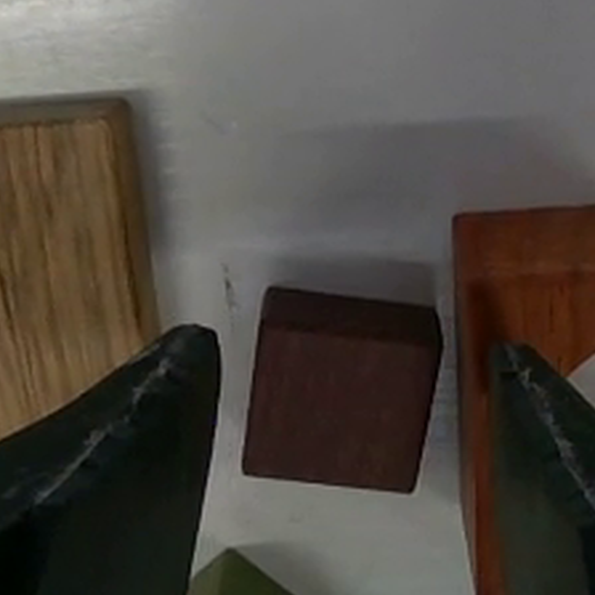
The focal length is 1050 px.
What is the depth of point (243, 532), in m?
0.197
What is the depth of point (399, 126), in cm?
17.0
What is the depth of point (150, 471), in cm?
11.4
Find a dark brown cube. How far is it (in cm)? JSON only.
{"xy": [343, 373], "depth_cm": 16.9}
